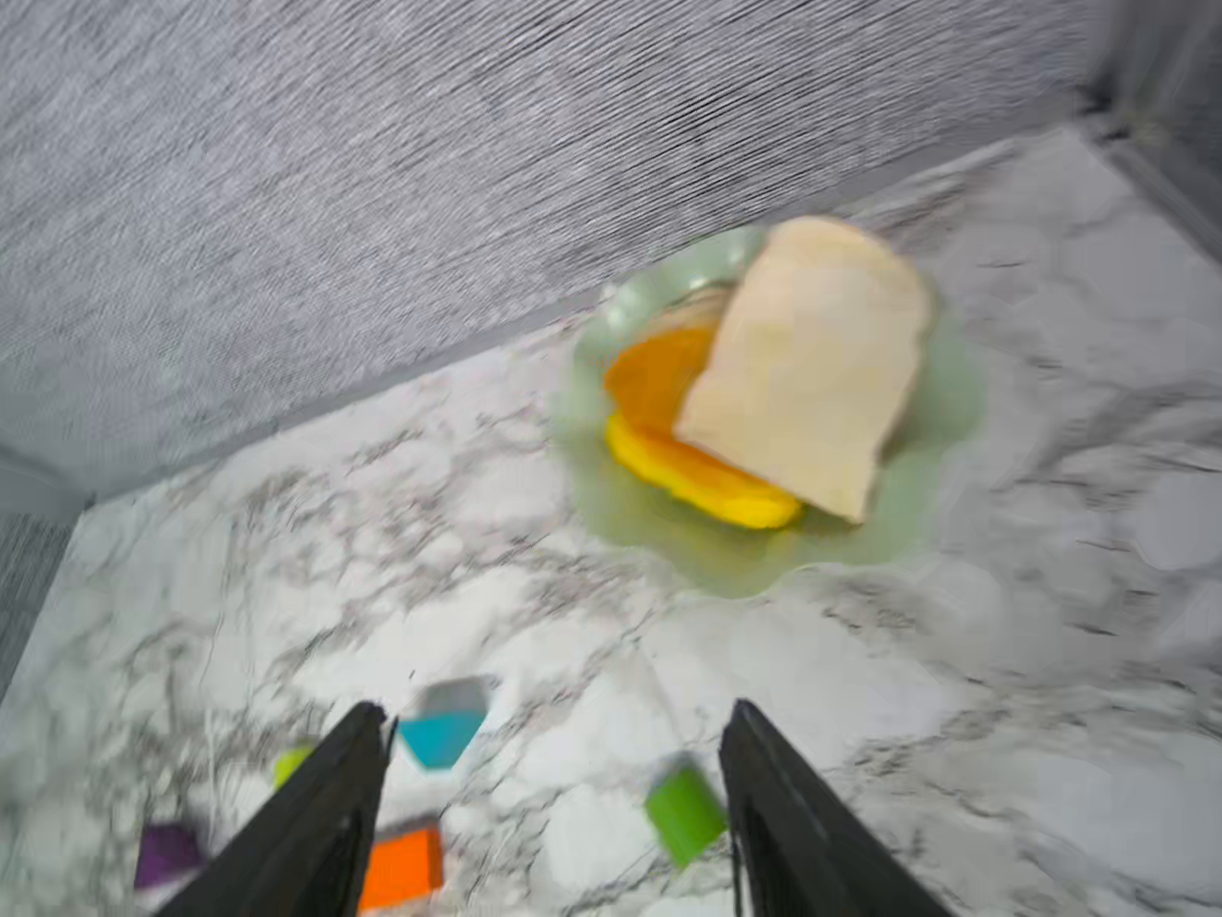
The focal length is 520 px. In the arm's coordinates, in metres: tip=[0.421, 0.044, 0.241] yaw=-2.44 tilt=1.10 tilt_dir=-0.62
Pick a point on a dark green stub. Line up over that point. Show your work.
Dark green stub: pixel (683, 814)
Spot straight below the gripper: (750, 788)
Offset right in the image ≈ -0.032 m
Offset up in the image ≈ -0.011 m
Image right, in the arm's axes = (cos(yaw), sin(yaw)) = (cos(-2.44), sin(-2.44)) = (-0.764, -0.645)
Image up, in the arm's axes = (-sin(yaw), cos(yaw)) = (0.645, -0.764)
Move = offset right × image right + offset up × image up = -0.032 × (-0.764, -0.645) + (-0.011) × (0.645, -0.764) = (0.017, 0.029) m
New position = tip + move = (0.421, 0.044) + (0.017, 0.029) = (0.438, 0.073) m
Distance to move = √(0.017² + 0.029²) = 0.034 m
Lined up before the move (within 0.02 m)? 0.034 ≥ 0.02, so no
